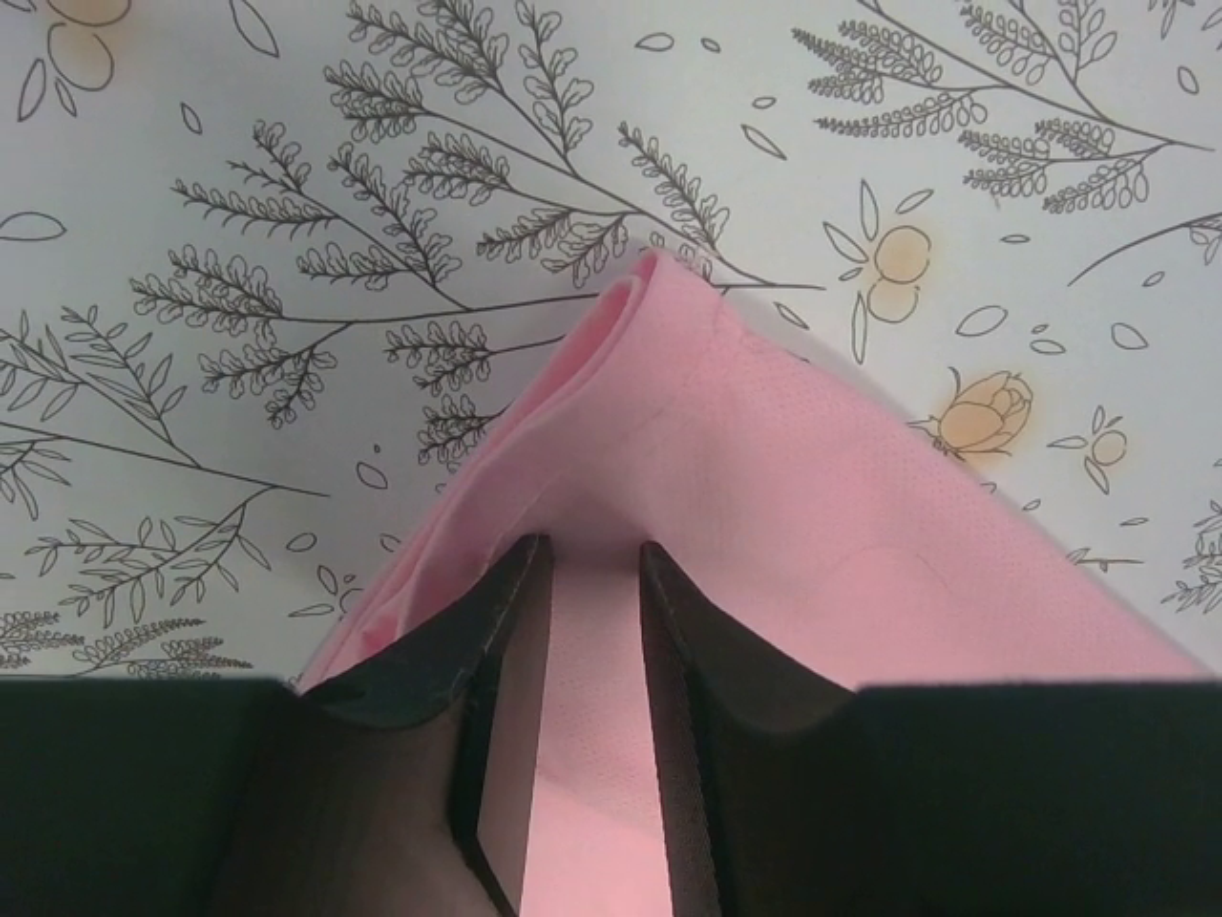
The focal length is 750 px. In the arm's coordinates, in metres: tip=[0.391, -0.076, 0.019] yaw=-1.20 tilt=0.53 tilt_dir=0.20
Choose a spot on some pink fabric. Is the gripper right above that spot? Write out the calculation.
Pink fabric: at (676, 430)
Spot straight below the gripper: (588, 552)
Offset right in the image ≈ 0.016 m
Offset up in the image ≈ 0.026 m
Image right, in the arm's axes = (cos(yaw), sin(yaw)) = (cos(-1.20), sin(-1.20)) = (0.362, -0.932)
Image up, in the arm's axes = (-sin(yaw), cos(yaw)) = (0.932, 0.362)
Move = offset right × image right + offset up × image up = 0.016 × (0.362, -0.932) + 0.026 × (0.932, 0.362) = (0.030, -0.006) m
Target = tip + move = (0.391, -0.076) + (0.030, -0.006) = (0.421, -0.082) m
Distance to move = √(0.030² + (-0.006)²) = 0.031 m
Lined up (within 0.02 m)? 0.031 ≥ 0.02, so no
